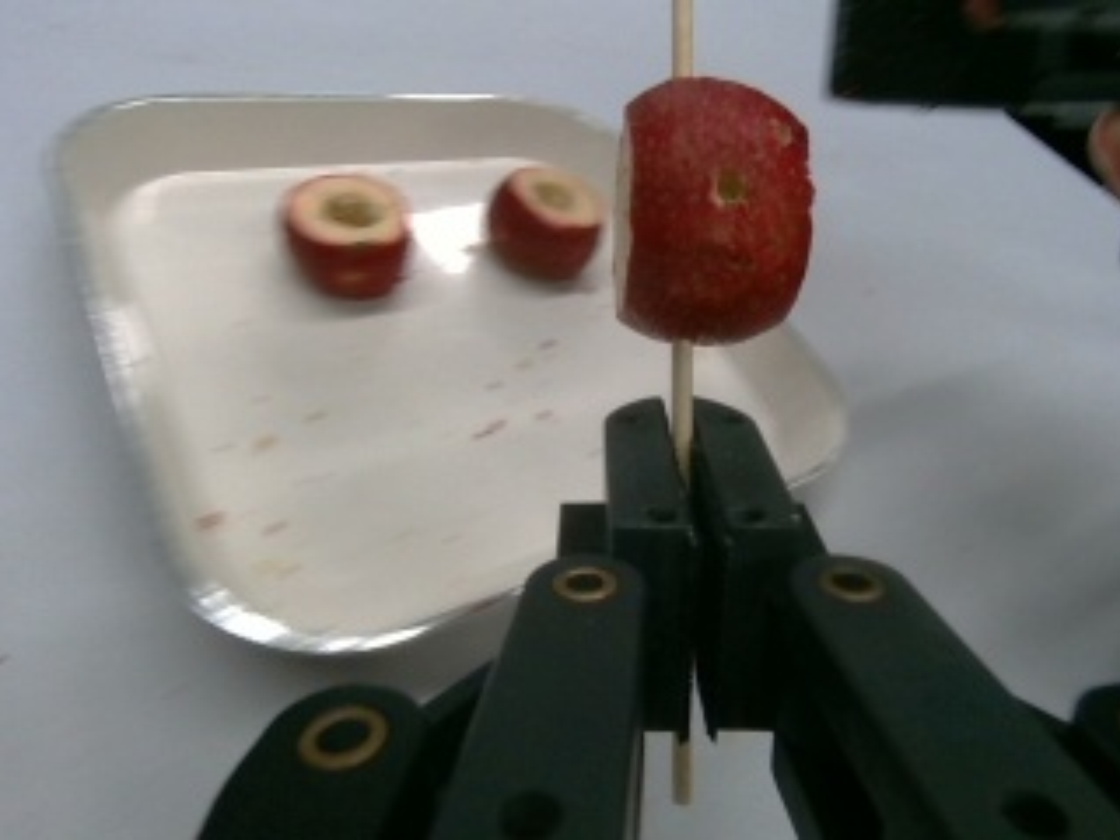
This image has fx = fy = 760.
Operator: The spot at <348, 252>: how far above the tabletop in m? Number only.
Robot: 0.020
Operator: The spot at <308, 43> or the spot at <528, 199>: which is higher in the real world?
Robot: spot at <528, 199>
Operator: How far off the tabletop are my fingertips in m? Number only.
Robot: 0.049
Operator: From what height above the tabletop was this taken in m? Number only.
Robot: 0.132
